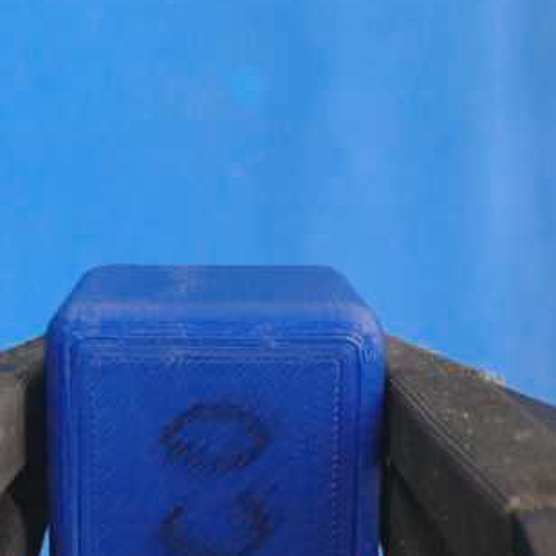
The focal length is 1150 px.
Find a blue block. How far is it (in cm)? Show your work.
Position in the image: (213, 392)
Opposite edges: (51, 451), (378, 451)
Size in the image = 378 - 51 = 327 px
Actual size ≈ 3.8 cm
Depth = focal length × actual size / size in the image = 1150 × 3.8 / 327 = 13.4 cm
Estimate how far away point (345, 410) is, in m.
0.133
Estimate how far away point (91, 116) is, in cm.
37.3
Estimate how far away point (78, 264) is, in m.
0.379
